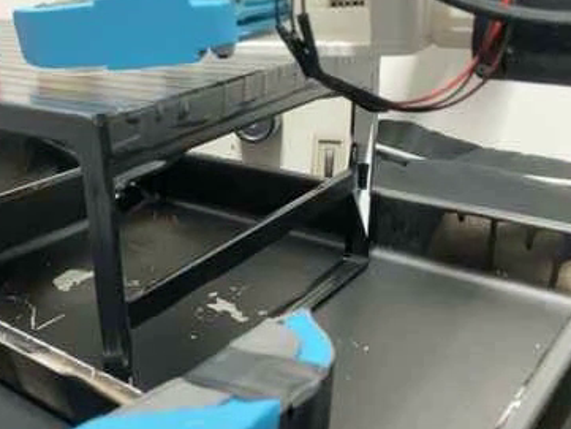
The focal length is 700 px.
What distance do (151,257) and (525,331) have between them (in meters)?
0.240

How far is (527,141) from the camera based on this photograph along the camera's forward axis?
71.5 centimetres

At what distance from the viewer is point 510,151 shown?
0.726 meters

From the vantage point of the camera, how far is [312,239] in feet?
1.669

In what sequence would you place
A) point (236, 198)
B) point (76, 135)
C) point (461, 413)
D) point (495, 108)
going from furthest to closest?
point (495, 108)
point (236, 198)
point (461, 413)
point (76, 135)

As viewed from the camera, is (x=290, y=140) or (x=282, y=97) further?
(x=290, y=140)

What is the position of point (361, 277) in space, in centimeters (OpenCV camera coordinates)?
(4.8, 4.0, 45.5)

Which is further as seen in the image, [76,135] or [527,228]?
[527,228]

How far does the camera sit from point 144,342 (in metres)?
0.383

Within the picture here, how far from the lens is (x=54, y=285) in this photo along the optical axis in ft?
1.455

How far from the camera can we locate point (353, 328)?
1.309ft

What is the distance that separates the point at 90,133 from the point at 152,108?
28 millimetres

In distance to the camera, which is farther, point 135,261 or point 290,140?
point 290,140

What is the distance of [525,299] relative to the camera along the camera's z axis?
0.432m

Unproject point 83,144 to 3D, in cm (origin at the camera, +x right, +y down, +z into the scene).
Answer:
(-7.3, -2.5, 24.9)

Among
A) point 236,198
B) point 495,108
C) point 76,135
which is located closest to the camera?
point 76,135

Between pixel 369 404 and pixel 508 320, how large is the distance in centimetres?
11.6

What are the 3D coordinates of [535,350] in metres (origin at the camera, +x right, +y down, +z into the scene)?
(0.127, 0.071, 0.383)

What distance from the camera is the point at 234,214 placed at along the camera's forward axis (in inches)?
21.78

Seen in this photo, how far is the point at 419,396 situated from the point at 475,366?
1.62 inches

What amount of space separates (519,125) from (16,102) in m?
0.553

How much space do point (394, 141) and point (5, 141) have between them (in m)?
0.403

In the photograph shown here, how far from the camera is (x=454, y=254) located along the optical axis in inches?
18.13
